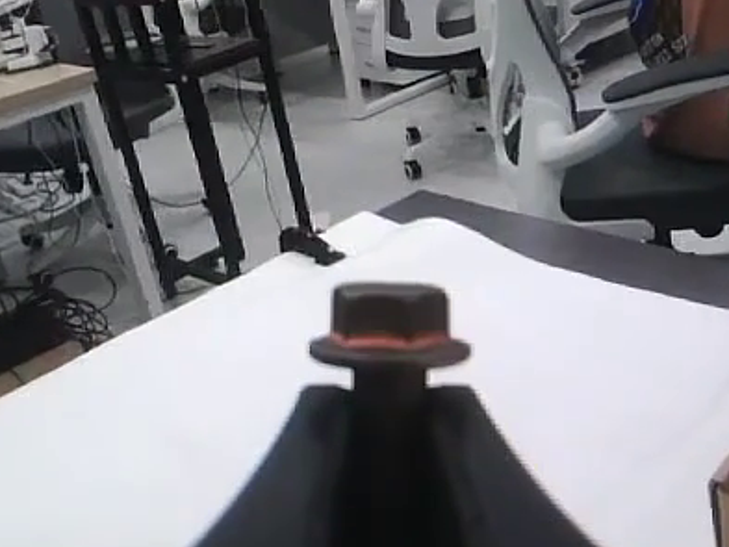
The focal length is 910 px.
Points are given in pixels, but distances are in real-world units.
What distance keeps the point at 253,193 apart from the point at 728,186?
182.8 centimetres

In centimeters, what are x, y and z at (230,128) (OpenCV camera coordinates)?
(-54.2, -58.7, 368.3)

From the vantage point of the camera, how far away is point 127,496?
0.540m

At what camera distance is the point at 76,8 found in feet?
7.310

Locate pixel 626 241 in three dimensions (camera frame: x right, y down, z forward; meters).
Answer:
(0.202, -0.024, 0.700)

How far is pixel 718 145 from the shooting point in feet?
4.973

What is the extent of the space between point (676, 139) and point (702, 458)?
1214mm

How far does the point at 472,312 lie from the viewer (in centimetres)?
64.6

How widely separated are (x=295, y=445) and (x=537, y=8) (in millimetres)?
1426

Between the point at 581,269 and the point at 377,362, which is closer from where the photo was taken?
the point at 377,362

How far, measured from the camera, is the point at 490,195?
2799 mm

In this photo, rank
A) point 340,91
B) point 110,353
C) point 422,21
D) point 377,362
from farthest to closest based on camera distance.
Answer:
point 340,91
point 422,21
point 110,353
point 377,362

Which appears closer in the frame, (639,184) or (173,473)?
(173,473)

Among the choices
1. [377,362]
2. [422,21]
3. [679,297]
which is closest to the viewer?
[377,362]

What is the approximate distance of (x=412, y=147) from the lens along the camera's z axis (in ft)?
10.961

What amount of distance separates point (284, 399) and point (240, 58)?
68.87 inches

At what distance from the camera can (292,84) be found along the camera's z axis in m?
4.543

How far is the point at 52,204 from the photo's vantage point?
319.2 cm

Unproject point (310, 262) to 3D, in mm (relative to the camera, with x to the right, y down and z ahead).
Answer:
(-46, -10, 775)

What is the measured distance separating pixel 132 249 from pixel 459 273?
4.607 ft

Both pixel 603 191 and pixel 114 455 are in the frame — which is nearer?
pixel 114 455

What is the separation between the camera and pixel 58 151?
2.555 meters

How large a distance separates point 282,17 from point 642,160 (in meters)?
3.303
